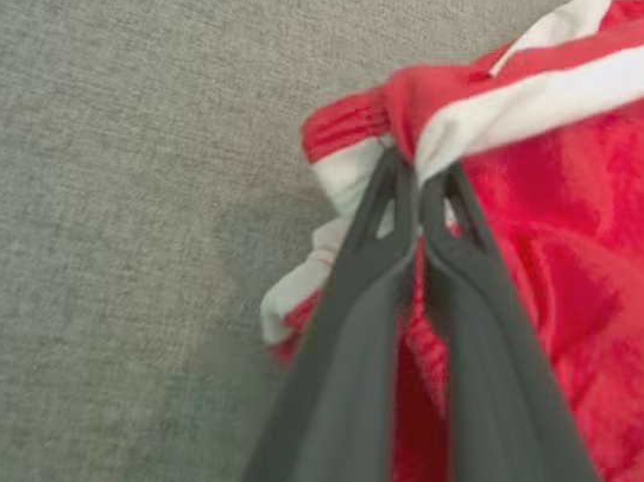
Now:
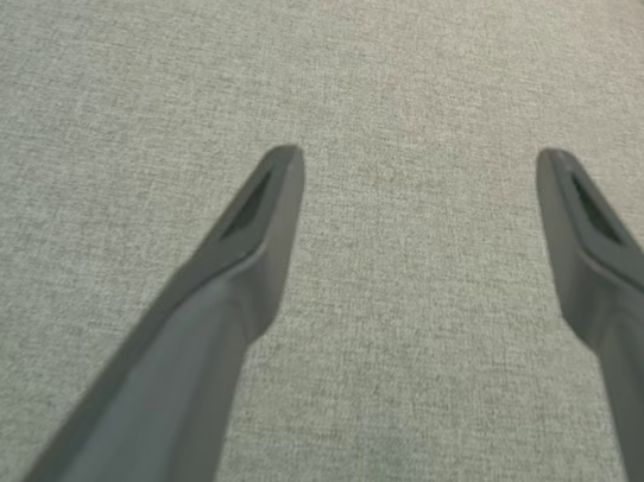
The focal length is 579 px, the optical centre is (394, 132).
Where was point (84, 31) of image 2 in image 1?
out of view
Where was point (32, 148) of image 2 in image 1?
out of view
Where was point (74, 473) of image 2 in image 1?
on the gripper
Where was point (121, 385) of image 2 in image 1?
on the gripper
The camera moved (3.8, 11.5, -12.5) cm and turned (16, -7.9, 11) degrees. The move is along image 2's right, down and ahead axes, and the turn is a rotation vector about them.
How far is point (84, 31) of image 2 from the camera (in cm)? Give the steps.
In image 1: out of view, so can't triangulate
Depth by eye ≈ 21.9 cm
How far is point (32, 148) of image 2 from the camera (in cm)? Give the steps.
In image 1: out of view, so can't triangulate
Depth by eye ≈ 18.0 cm
